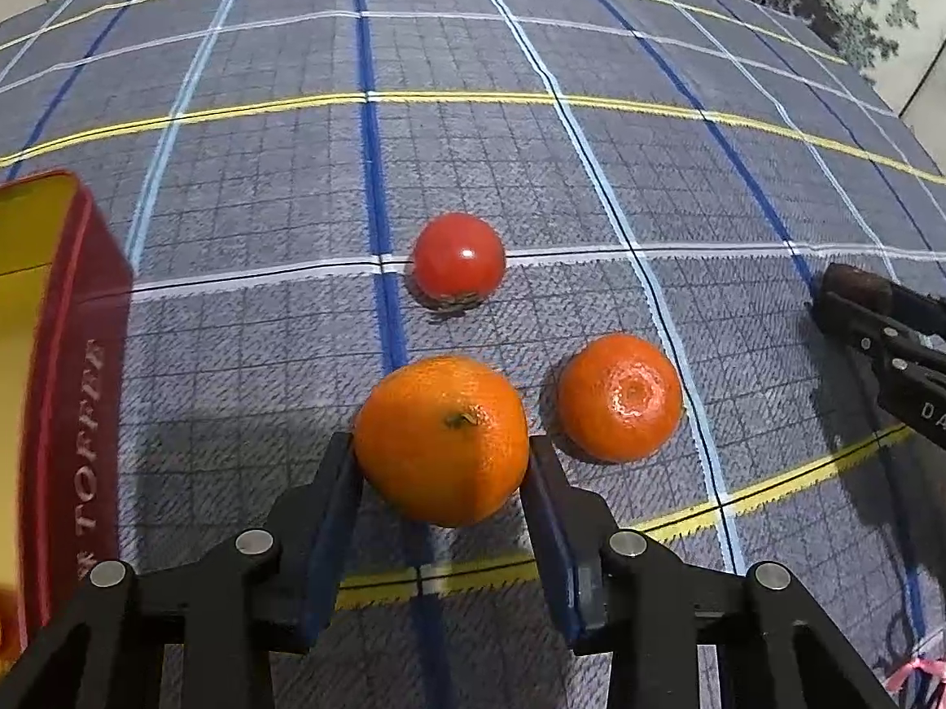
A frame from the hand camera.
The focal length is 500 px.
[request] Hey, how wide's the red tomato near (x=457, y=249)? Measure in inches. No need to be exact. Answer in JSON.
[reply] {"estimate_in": 1}
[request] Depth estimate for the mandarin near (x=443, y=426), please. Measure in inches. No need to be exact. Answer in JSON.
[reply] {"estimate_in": 4}
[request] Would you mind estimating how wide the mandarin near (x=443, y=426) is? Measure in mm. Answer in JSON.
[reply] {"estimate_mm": 38}
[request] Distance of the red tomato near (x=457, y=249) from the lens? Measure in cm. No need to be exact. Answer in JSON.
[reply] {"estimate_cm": 16}
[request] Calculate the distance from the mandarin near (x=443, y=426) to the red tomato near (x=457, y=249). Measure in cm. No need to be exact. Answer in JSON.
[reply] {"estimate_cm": 7}
